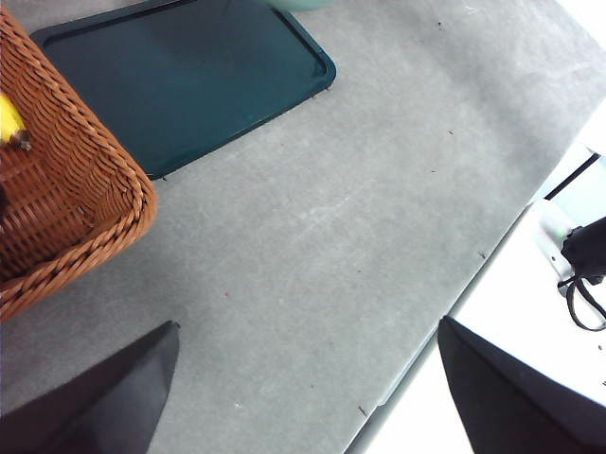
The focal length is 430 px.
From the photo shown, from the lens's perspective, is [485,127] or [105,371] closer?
[105,371]

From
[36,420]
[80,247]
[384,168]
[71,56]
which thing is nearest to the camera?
[36,420]

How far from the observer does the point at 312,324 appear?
1.169 ft

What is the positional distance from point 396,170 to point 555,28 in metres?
0.533

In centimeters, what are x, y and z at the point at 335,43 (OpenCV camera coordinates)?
(3.1, -22.2, 51.8)

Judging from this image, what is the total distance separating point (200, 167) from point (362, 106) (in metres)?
0.210

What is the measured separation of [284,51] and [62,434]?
46.1 cm

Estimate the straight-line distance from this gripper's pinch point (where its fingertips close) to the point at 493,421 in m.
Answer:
0.051

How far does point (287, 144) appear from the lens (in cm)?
42.5

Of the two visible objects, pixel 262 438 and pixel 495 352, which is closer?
pixel 495 352

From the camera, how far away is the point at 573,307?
1.573 ft

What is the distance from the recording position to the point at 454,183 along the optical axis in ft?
1.621

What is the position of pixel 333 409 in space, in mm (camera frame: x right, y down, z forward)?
(18, 141, 334)

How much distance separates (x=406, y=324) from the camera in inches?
15.38

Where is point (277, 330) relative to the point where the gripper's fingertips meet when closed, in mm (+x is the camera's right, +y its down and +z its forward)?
(-27, 53, 220)

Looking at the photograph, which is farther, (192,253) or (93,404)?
(192,253)

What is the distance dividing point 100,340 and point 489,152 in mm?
475

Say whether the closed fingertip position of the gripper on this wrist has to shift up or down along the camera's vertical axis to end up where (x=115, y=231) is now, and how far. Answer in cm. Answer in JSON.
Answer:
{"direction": "up", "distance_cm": 2.7}

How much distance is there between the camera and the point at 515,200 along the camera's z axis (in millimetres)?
522

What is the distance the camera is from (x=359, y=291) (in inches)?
15.19

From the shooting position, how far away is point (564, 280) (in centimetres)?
49.4

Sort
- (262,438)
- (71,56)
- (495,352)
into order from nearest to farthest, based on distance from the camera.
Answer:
(495,352)
(262,438)
(71,56)

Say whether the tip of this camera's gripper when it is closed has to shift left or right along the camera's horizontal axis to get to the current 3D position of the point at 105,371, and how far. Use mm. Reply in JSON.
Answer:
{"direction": "left", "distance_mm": 44}

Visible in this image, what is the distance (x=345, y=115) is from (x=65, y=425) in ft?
1.428

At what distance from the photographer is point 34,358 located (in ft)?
0.903

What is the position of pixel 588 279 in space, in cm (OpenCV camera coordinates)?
(31.9, 6.0, 49.5)
